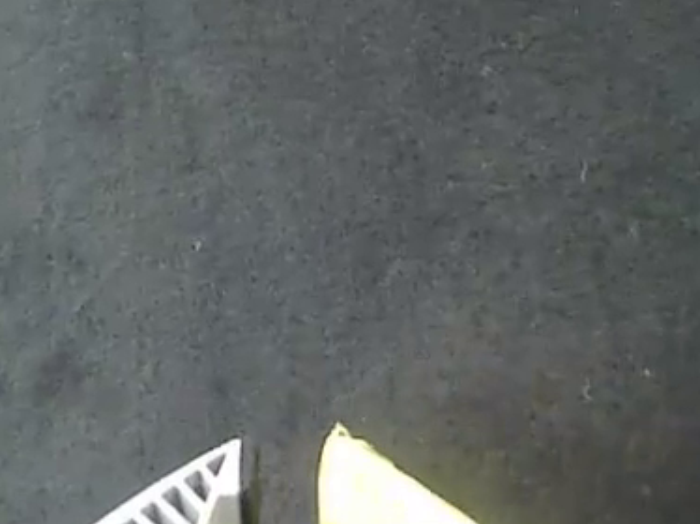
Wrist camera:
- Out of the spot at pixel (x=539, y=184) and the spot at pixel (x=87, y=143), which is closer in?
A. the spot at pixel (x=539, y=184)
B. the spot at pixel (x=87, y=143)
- A. the spot at pixel (x=539, y=184)
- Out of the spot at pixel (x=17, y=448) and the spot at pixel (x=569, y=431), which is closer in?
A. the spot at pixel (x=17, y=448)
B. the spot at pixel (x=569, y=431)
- B. the spot at pixel (x=569, y=431)
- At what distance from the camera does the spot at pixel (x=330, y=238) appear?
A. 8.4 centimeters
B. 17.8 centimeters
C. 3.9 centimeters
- B. 17.8 centimeters
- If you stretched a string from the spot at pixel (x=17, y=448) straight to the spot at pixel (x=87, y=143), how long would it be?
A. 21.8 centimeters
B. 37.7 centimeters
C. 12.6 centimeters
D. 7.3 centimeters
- D. 7.3 centimeters
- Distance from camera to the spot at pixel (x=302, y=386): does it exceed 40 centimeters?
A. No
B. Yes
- A. No
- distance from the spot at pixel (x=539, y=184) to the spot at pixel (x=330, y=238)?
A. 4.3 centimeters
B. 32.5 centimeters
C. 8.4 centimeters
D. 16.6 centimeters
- A. 4.3 centimeters
